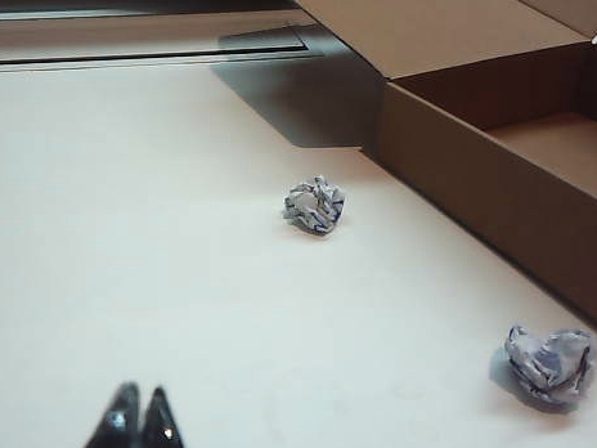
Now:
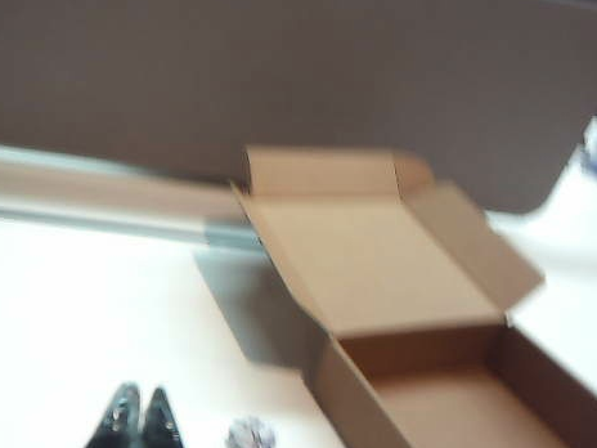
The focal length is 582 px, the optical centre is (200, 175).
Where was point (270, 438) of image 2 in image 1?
[338, 198]
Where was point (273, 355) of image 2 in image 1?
[322, 138]
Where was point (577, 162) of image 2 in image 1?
out of view
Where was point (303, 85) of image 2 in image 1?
out of view
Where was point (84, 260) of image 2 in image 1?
[87, 89]
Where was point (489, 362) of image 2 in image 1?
[578, 103]
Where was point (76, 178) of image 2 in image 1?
[67, 25]
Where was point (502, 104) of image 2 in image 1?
out of view
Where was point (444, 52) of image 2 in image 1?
out of view
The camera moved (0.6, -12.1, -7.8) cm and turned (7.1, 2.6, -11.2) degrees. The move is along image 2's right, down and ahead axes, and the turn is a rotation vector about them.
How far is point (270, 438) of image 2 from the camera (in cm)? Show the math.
In image 1: (338, 198)
Lens distortion: small
With the camera's turn undone = (338, 198) rotated by (-7.1, -2.6, 11.2) degrees = (298, 294)
Disparity in y = 294 - 438 = -144 px
Pixels from centre = 294 - 175 = 119 px
Depth = (focal length × move down - pixels from centre × move ahead) / disparity = (582 × (-12.1) - 119 × (-7.8)) / (-144) = (-7042.2 - (-928.2)) / (-144) = -6114 / (-144) = 42.5 cm
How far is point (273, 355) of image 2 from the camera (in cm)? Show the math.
In image 1: (322, 138)
Lens distortion: small
With the camera's turn undone = (322, 138) rotated by (-7.1, -2.6, 11.2) degrees = (293, 231)
Disparity in y = 231 - 355 = -124 px
Pixels from centre = 231 - 175 = 56 px
Depth = (focal length × move down - pixels from centre × move ahead) / disparity = (582 × (-12.1) - 56 × (-7.8)) / (-124) = (-7042.2 - (-436.8)) / (-124) = -6605.4 / (-124) = 53.3 cm
